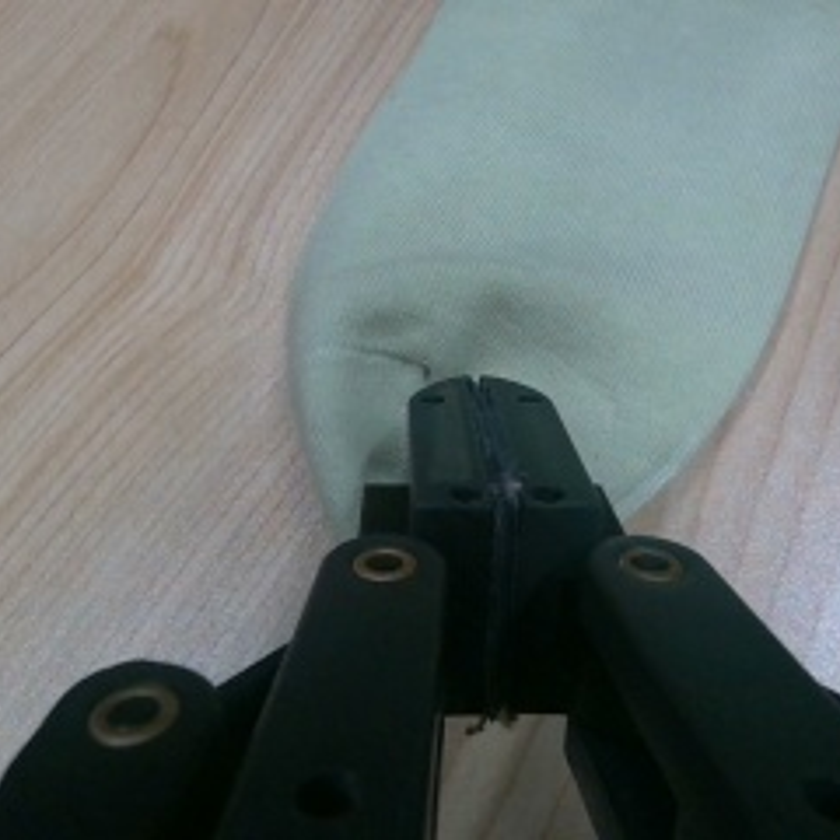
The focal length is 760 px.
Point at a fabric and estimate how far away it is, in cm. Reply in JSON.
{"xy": [589, 194], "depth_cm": 11.5}
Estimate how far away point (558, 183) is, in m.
0.116
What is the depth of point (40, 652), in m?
0.111
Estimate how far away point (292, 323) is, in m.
0.126
